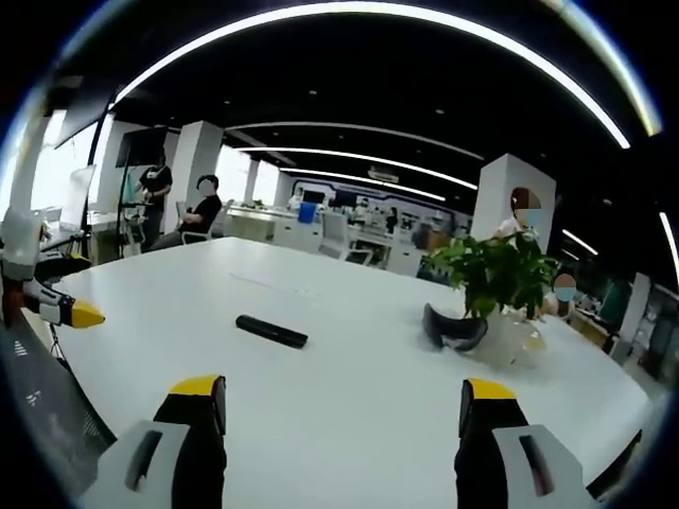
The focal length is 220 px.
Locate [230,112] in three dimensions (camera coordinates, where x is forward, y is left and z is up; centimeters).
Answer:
(258.1, 176.3, 254.6)

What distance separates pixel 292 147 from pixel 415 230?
10.099ft

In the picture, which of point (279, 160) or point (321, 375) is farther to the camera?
point (279, 160)

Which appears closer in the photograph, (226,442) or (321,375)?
(226,442)

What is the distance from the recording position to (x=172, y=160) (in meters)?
2.869

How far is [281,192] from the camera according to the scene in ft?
15.637

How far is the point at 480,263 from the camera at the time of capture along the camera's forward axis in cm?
47.3

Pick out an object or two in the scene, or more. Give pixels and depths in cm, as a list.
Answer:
- white table (350, 414): 26.1 cm
- potted plant (494, 278): 42.9 cm
- remote control (272, 332): 40.5 cm

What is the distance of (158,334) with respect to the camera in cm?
29.8

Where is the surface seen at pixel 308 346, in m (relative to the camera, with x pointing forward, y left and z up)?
(0.404, 0.062, -0.141)

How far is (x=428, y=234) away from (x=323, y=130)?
2.571 m

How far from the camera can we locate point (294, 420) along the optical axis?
0.764ft

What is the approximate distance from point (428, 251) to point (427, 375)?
2.670 m

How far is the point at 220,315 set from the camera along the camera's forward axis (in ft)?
1.407

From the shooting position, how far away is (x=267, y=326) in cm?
42.2

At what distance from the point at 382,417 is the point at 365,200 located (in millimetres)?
4845

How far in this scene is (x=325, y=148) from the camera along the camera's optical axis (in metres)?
4.089

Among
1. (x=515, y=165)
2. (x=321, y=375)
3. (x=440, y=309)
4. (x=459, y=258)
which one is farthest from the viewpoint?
(x=515, y=165)
